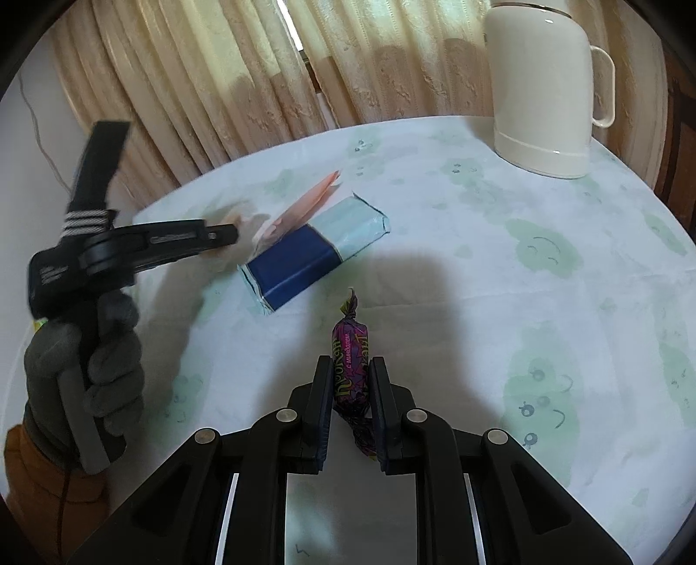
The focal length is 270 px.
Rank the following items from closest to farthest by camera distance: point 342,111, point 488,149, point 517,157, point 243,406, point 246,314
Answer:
point 243,406
point 246,314
point 517,157
point 488,149
point 342,111

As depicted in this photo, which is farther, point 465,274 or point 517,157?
point 517,157

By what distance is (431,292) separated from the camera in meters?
0.16

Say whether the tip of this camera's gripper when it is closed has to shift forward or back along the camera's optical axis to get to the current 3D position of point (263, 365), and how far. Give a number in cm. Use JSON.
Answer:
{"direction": "forward", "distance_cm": 2.9}

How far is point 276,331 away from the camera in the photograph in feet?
0.56

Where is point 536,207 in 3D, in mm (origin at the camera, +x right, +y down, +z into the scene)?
(157, -73, 175)

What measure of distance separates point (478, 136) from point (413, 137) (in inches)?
3.55

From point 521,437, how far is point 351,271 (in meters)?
0.15

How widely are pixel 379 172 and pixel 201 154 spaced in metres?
0.85

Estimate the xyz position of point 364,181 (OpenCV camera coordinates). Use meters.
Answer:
(0.016, -0.118, 0.263)

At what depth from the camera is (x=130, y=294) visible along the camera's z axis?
28.8 cm

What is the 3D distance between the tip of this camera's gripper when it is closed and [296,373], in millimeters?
38

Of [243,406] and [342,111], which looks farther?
[342,111]

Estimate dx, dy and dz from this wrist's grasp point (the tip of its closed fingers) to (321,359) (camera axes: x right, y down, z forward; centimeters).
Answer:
(-1.3, -0.9, -1.7)

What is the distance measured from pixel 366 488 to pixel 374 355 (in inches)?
2.77

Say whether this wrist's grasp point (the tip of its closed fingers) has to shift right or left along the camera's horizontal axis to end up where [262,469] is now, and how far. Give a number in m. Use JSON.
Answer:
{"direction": "left", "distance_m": 0.022}

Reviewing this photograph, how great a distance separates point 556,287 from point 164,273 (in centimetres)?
39.5

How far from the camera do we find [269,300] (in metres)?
0.18

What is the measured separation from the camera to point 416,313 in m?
0.15

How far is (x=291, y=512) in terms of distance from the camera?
96mm

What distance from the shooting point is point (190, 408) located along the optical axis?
150mm

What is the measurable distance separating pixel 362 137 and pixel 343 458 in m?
0.37

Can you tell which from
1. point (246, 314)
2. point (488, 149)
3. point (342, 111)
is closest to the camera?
point (246, 314)

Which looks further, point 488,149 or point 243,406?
point 488,149

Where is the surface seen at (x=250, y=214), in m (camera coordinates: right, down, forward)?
(-0.118, -0.096, 0.295)

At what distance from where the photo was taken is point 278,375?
150 mm

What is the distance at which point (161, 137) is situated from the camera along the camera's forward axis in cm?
68.5
